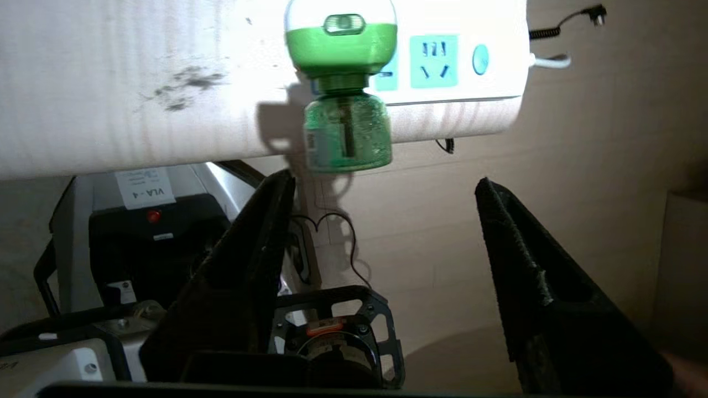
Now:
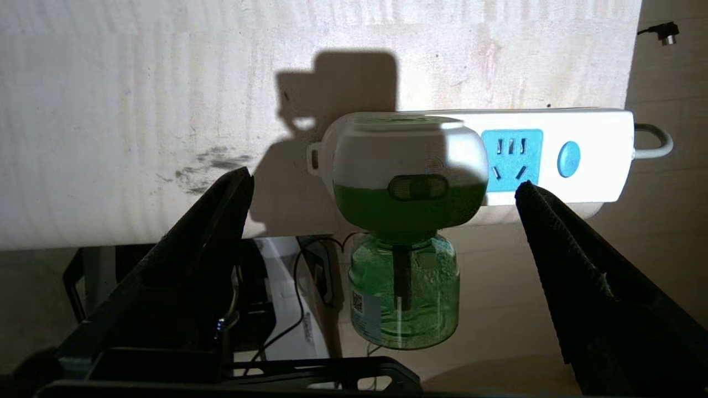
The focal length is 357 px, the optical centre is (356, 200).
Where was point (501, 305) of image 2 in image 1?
[471, 276]
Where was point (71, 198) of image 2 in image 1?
[61, 117]
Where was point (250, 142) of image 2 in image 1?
[220, 62]
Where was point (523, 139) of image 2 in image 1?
[443, 43]
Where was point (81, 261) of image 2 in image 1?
[52, 255]
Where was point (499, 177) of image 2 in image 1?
[427, 76]
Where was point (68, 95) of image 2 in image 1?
[55, 22]
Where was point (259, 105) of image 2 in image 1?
[226, 29]
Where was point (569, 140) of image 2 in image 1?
[480, 43]
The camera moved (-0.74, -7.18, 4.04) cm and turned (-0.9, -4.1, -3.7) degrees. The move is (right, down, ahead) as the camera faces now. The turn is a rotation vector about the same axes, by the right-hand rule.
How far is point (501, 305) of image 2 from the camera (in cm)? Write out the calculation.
In image 1: (471, 276)
Lens distortion: small
Corrected for the turn = (471, 276) rotated by (0.9, 4.1, 3.7) degrees = (494, 280)
Parallax in y = 280 - 305 = -25 px
Pixels from centre = 280 - 200 = 80 px
Depth = (focal length * move down - pixels from centre * move ahead) / parallax = (357 * (-7.18) - 80 * 4.04) / (-25) = (-2563.26 - 323.2) / (-25) = -2886.46 / (-25) = 115.5 cm
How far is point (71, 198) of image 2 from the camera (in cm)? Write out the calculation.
In image 1: (61, 117)
Lens distortion: small
Corrected for the turn = (61, 117) rotated by (0.9, 4.1, 3.7) degrees = (106, 98)
Parallax in y = 98 - 198 = -100 px
Pixels from centre = 98 - 200 = -102 px
Depth = (focal length * move down - pixels from centre * move ahead) / parallax = (357 * (-7.18) - (-102) * 4.04) / (-100) = (-2563.26 - (-412.08)) / (-100) = -2151.18 / (-100) = 21.5 cm
